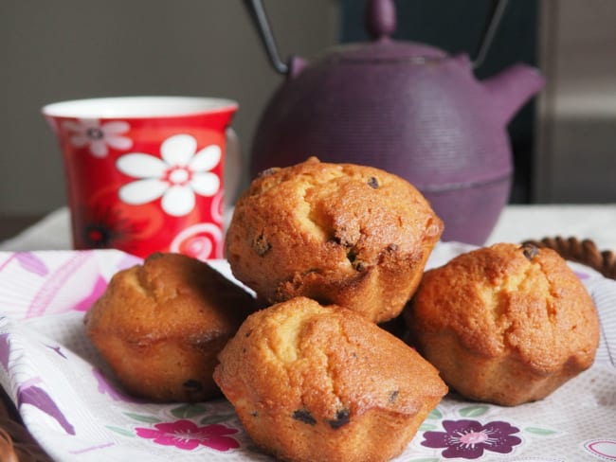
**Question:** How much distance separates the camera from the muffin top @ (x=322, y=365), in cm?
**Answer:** 36.0

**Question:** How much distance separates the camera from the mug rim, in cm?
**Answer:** 56.2

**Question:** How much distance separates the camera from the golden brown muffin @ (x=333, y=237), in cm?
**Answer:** 38.1

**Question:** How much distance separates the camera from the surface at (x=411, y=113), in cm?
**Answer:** 54.1

